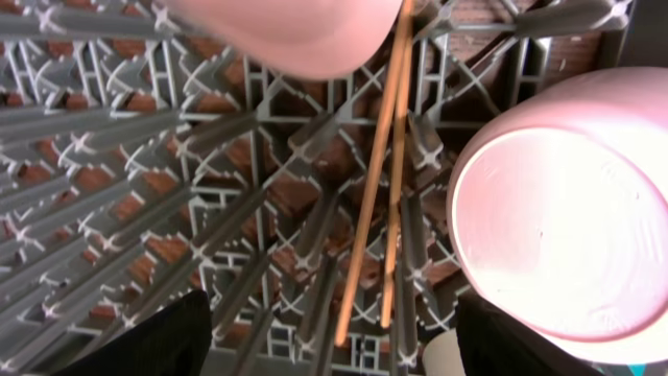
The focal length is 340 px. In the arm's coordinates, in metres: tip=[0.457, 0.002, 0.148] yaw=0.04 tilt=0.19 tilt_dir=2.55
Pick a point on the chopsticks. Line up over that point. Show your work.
Chopsticks: at (372, 198)
Where the gripper would land: (363, 179)
Offset right in the picture ~ 0.006 m
Offset up in the picture ~ -0.011 m
Picture right, in the arm's axes = (cos(yaw), sin(yaw)) = (cos(0.04), sin(0.04)) = (0.999, 0.040)
Picture up, in the arm's axes = (-sin(yaw), cos(yaw)) = (-0.040, 0.999)
Move = offset right * picture right + offset up * picture up = 0.006 * (0.999, 0.040) + (-0.011) * (-0.040, 0.999) = (0.006, -0.011) m
Goal = tip + move = (0.457, 0.002) + (0.006, -0.011) = (0.463, -0.009) m
Length of the move = sqrt(0.006**2 + (-0.011)**2) = 0.013 m
Lined up before the move (within 0.02 m)? 0.013 < 0.02, so yes
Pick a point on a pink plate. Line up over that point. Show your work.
Pink plate: at (282, 25)
Where the gripper would land: (363, 179)
Offset right in the picture ~ -0.017 m
Offset up in the picture ~ 0.075 m
Picture right, in the arm's axes = (cos(yaw), sin(yaw)) = (cos(0.04), sin(0.04)) = (0.999, 0.040)
Picture up, in the arm's axes = (-sin(yaw), cos(yaw)) = (-0.040, 0.999)
Move = offset right * picture right + offset up * picture up = -0.017 * (0.999, 0.040) + 0.075 * (-0.040, 0.999) = (-0.020, 0.074) m
Goal = tip + move = (0.457, 0.002) + (-0.020, 0.074) = (0.437, 0.076) m
Length of the move = sqrt((-0.020)**2 + 0.074**2) = 0.077 m
Lined up before the move (within 0.02 m)? 0.077 >= 0.02, so no
